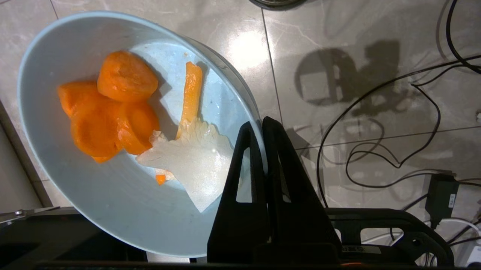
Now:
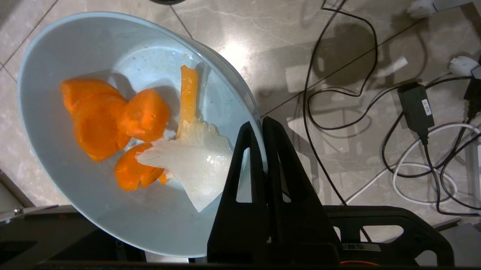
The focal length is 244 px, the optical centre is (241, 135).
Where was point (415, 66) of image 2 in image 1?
[457, 161]
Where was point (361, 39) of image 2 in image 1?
[425, 120]
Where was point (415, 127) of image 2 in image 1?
[433, 212]
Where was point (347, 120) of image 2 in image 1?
[376, 182]
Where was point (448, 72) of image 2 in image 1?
out of view
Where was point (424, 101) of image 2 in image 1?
[452, 195]
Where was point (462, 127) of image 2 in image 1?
[469, 225]
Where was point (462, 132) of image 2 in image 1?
[467, 229]
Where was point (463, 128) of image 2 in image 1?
[469, 226]
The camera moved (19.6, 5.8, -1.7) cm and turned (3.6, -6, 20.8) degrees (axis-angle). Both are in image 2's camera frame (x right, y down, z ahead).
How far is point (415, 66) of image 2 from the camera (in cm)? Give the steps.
Same point in image 1: (457, 161)
Lens distortion: small
With the camera's turn undone = (457, 161) rotated by (-3.6, 6, -20.8) degrees = (504, 88)
Shift in x = 504 - 415 = 89 px
Pixels from centre = 504 - 241 = 263 px
Depth = (focal length * move right - pixels from centre * move ahead) / shift = (244 * 19.6 - 263 * (-1.7)) / 89 = (4782.4 - (-447.1)) / 89 = 5229.5 / 89 = 58.8 cm
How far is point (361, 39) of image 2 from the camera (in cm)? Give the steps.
Same point in image 1: (425, 120)
Lens distortion: small
With the camera's turn undone = (425, 120) rotated by (-3.6, 6, -20.8) degrees = (449, 60)
Shift in x = 449 - 361 = 88 px
Pixels from centre = 449 - 241 = 208 px
Depth = (focal length * move right - pixels from centre * move ahead) / shift = (244 * 19.6 - 208 * (-1.7)) / 88 = (4782.4 - (-353.6)) / 88 = 5136 / 88 = 58.4 cm
